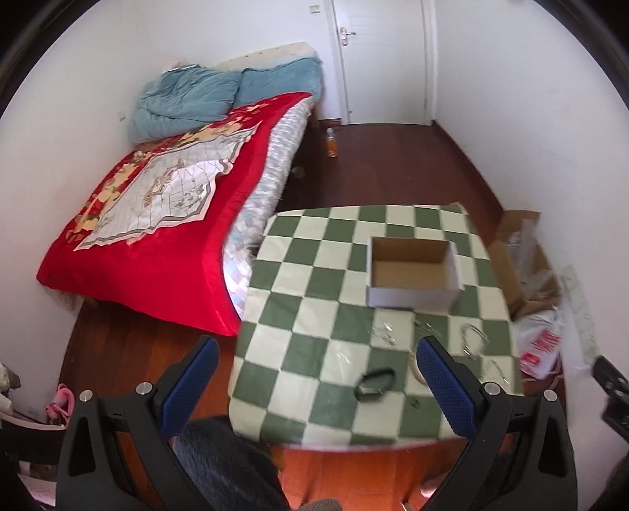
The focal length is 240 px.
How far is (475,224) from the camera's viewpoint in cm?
113.7

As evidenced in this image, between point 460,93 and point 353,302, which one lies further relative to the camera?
point 460,93

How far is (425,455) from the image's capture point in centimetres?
55.8

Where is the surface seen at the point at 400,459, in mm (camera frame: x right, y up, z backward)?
(278, -639, -570)

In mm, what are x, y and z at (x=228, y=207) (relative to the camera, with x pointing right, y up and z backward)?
(-257, 171, -655)

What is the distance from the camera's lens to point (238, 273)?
1.887ft

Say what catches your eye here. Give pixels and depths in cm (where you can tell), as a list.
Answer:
- open cardboard box (412,274): 49.3 cm
- red quilt (167,265): 57.7 cm
- bottle (332,143): 164.5 cm
- black band (374,385)
- green-and-cream checkered table (298,326): 46.2 cm

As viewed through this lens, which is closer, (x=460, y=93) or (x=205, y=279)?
(x=205, y=279)

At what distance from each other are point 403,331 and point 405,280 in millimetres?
116

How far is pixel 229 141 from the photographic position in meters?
1.014

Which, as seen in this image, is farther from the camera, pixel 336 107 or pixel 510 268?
pixel 336 107

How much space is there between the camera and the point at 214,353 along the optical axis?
10.0 cm

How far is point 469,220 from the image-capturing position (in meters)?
0.567

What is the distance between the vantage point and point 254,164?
2.704ft

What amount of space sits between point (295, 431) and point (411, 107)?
8.571ft

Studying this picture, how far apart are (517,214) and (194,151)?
1.627 metres

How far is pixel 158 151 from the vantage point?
1.337 meters

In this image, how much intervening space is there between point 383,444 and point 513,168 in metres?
1.392
